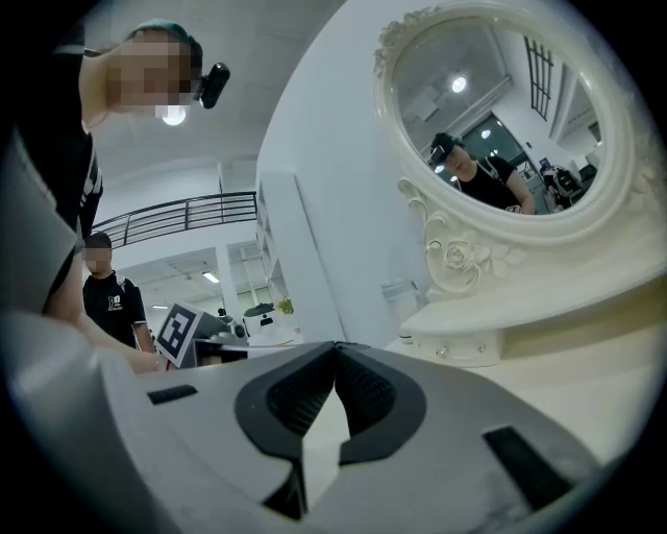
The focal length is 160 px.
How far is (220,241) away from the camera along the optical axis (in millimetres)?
2738

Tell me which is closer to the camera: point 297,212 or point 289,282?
point 289,282

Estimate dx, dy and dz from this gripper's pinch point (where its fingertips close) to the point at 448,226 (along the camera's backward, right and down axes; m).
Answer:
(-0.192, 0.260, -0.135)

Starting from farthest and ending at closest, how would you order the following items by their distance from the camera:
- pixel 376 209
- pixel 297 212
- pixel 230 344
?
pixel 297 212 → pixel 376 209 → pixel 230 344

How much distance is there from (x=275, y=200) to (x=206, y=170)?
467.1cm

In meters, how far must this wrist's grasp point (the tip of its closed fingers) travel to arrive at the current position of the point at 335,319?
0.857

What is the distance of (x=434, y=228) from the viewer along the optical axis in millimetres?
328

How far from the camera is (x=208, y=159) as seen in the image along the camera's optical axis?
3.309m

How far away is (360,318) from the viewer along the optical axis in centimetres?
75.0

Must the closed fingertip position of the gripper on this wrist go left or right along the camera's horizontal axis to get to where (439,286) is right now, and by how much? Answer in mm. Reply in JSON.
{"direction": "right", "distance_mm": 261}

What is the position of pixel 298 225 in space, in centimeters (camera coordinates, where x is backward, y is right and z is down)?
(-100.1, -23.3, -25.1)

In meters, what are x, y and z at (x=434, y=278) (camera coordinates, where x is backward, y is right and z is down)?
(-0.348, 0.245, 0.037)

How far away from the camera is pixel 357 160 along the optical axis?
55.2 centimetres

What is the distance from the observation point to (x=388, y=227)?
1.678 feet

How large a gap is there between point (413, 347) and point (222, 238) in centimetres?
353.4

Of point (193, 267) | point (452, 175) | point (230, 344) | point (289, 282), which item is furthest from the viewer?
point (193, 267)

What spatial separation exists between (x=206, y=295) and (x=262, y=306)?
141.28 inches

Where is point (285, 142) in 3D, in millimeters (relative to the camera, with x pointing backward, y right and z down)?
(-1209, -455, -1127)

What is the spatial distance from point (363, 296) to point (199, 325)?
0.640 meters

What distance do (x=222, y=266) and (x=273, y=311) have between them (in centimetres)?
156.9

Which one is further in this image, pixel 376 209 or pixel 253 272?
pixel 253 272

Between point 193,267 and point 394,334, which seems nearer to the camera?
point 394,334

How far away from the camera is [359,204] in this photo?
2.000ft

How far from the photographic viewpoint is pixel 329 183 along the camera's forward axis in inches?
29.45

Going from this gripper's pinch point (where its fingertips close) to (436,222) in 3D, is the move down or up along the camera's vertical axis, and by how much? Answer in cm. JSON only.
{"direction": "up", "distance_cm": 14.8}

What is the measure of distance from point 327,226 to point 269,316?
165.7 centimetres

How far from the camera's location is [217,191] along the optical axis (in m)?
3.430
